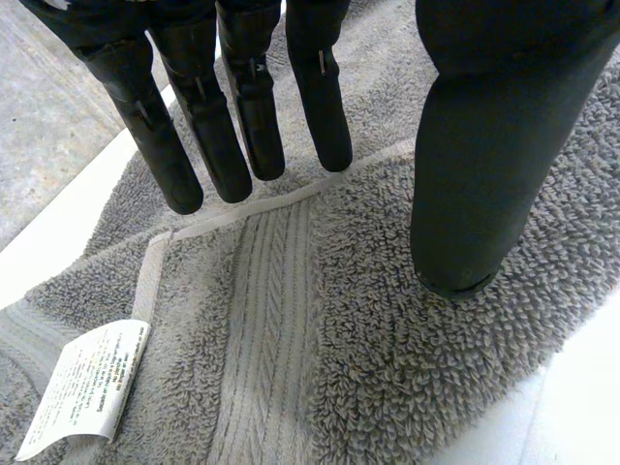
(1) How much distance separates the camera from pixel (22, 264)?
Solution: roughly 15.7 inches
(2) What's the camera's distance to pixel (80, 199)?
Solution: roughly 17.3 inches
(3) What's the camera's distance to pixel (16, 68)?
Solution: roughly 17.1 inches
